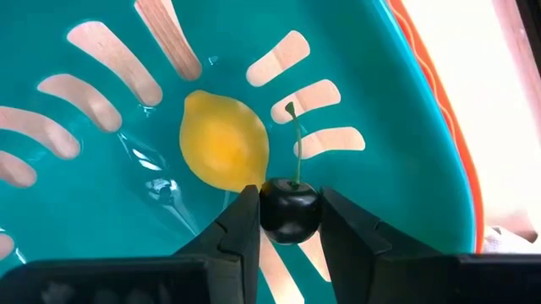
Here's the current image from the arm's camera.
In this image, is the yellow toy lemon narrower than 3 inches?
Yes.
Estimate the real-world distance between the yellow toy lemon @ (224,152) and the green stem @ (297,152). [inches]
1.8 inches.
